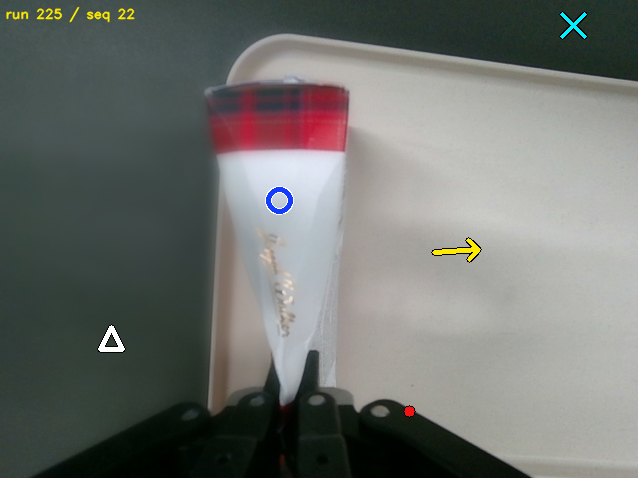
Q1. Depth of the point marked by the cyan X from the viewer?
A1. 21.9 centimetres

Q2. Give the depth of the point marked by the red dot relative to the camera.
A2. 10.9 centimetres

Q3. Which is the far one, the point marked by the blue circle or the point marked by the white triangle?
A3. The point marked by the white triangle

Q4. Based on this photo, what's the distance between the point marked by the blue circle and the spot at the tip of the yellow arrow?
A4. 16.7 centimetres

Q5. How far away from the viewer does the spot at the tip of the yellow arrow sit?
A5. 24.4 centimetres

